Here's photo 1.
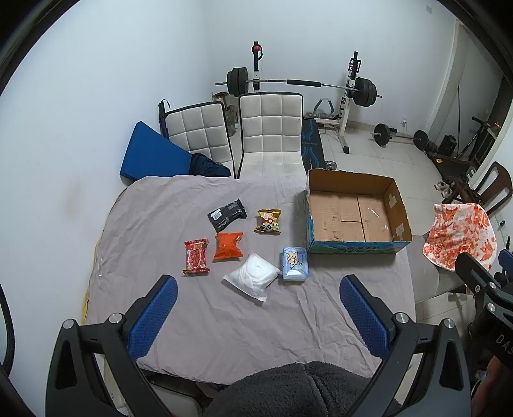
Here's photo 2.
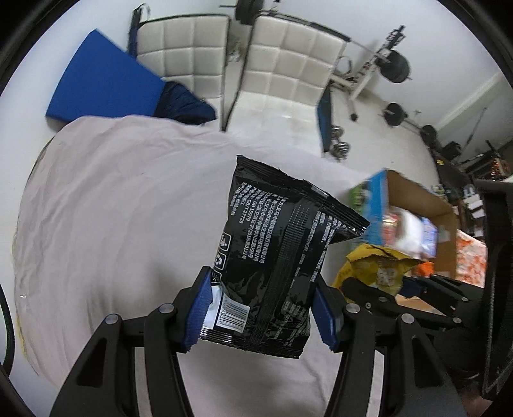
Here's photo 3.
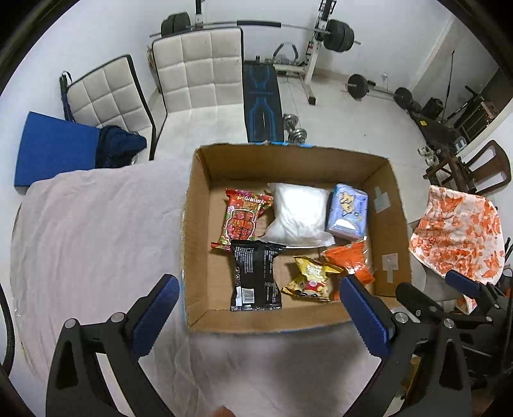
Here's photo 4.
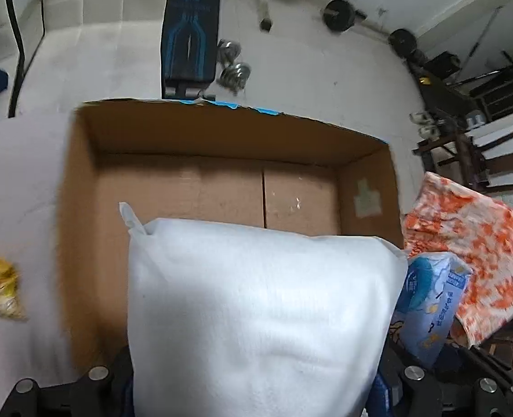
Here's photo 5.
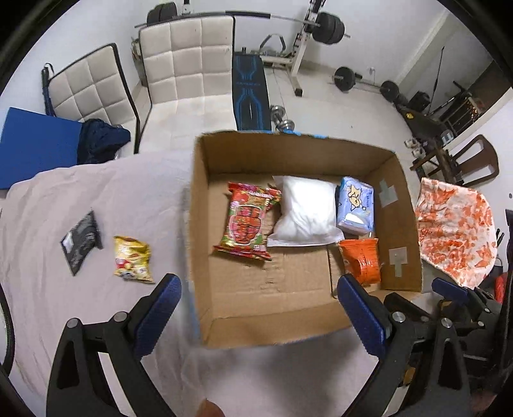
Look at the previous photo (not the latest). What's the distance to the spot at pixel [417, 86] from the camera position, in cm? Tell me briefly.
Roughly 213 cm from the viewpoint.
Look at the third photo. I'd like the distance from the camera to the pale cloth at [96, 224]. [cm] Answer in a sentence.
It's about 34 cm away.
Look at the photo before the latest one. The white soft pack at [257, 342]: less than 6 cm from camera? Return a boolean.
false
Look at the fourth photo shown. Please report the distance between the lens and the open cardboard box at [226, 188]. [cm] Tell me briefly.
34 cm or so.
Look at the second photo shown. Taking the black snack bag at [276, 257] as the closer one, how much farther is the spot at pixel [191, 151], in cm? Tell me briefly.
About 25 cm.
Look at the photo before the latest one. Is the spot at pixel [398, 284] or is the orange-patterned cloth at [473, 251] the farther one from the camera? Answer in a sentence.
The orange-patterned cloth at [473, 251] is the farther one.
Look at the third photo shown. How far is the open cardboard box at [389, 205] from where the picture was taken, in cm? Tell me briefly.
31 cm from the camera.
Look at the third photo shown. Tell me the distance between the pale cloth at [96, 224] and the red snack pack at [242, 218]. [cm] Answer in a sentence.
The distance is about 35 cm.
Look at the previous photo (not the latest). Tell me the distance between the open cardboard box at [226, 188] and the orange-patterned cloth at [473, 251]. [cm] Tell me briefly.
Close to 81 cm.
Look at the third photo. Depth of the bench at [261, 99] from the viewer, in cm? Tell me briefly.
Estimated at 129 cm.
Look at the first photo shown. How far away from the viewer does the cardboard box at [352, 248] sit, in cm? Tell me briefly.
Maybe 56 cm.
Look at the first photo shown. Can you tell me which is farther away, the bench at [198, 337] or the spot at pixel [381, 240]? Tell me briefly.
The spot at pixel [381, 240].
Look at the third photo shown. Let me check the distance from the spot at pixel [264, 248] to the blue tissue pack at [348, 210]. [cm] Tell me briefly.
18 cm
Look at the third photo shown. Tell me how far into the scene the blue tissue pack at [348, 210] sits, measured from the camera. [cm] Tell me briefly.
Estimated at 35 cm.
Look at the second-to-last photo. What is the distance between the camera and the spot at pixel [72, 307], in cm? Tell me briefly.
Maybe 17 cm.
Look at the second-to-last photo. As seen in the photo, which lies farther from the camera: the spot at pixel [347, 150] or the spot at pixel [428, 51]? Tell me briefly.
Probably the spot at pixel [428, 51].
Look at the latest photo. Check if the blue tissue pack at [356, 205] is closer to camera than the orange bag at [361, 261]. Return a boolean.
false
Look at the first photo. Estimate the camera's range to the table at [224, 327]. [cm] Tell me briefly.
Depth: 51 cm.
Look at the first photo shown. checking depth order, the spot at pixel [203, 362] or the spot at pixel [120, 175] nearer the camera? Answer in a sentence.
The spot at pixel [203, 362] is the nearer one.
